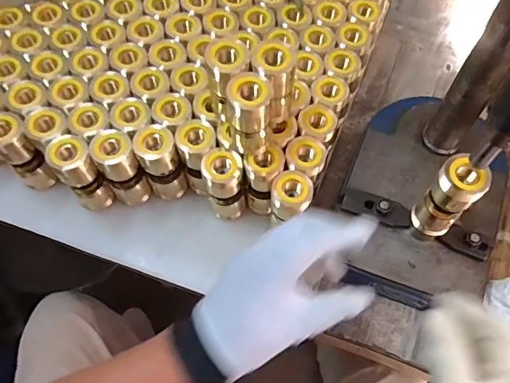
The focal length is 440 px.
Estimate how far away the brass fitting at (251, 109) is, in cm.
41.5
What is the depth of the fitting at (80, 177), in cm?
46.8
